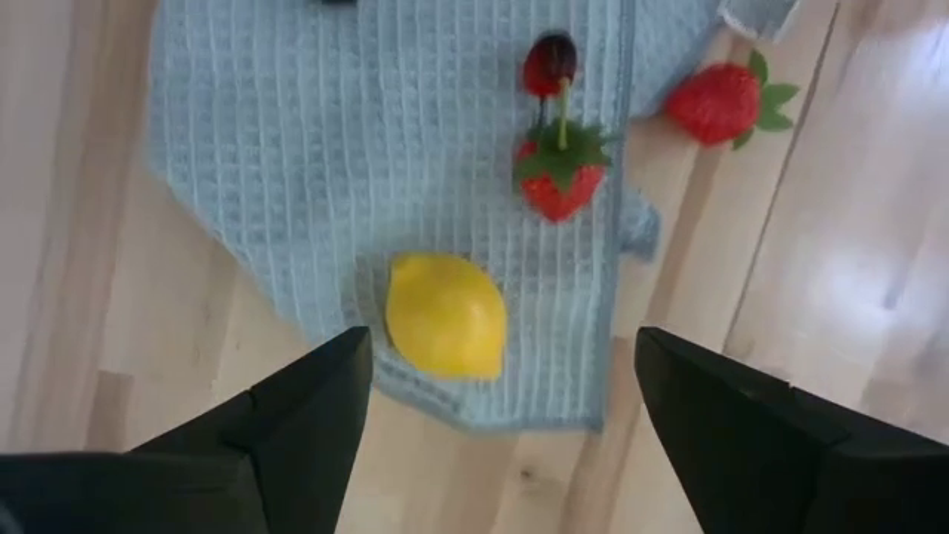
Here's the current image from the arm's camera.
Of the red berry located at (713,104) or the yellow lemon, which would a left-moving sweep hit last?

The yellow lemon.

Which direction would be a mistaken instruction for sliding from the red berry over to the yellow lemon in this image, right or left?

Right.

